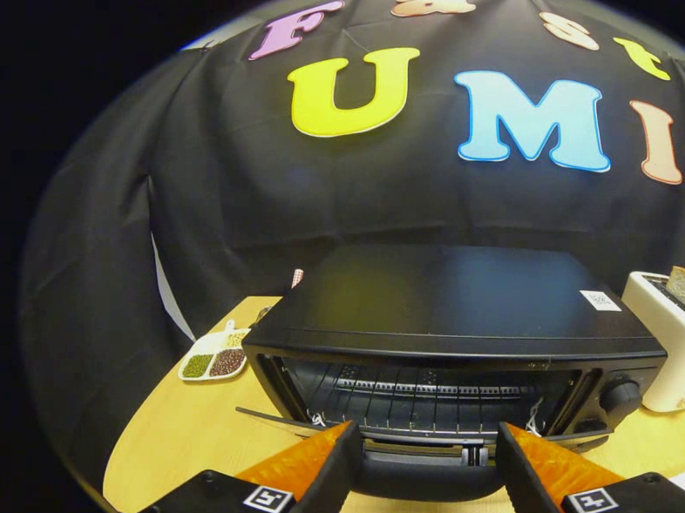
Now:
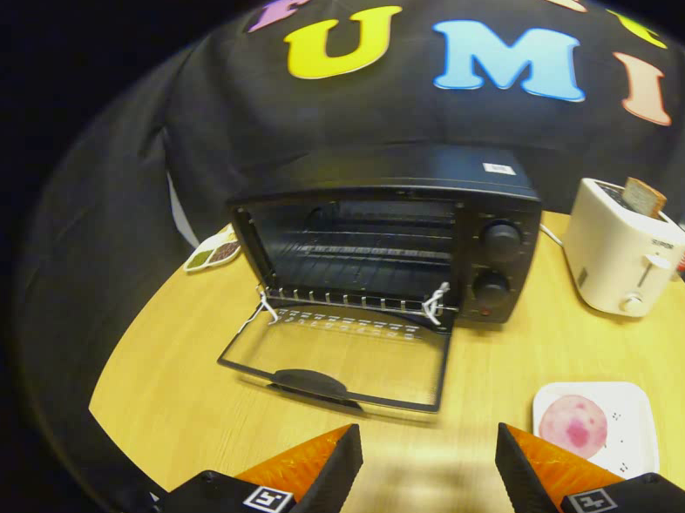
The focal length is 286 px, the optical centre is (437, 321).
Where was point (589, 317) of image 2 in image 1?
[650, 419]
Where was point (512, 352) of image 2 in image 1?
hidden
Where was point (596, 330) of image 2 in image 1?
[658, 429]
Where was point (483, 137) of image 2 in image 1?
[511, 221]
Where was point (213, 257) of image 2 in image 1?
[215, 366]
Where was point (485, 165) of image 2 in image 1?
[586, 296]
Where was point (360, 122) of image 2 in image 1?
[375, 201]
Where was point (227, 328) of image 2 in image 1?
hidden
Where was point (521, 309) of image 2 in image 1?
hidden
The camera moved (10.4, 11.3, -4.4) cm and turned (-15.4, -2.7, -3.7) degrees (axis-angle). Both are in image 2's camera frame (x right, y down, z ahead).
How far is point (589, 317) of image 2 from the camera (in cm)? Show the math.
Match in image 1: (650, 419)
Lens distortion: too large to triangulate
Depth by eye: about 38.3 cm
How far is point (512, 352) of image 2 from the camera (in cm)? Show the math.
Match in image 1: hidden, so can't triangulate
Depth by eye: about 34.2 cm
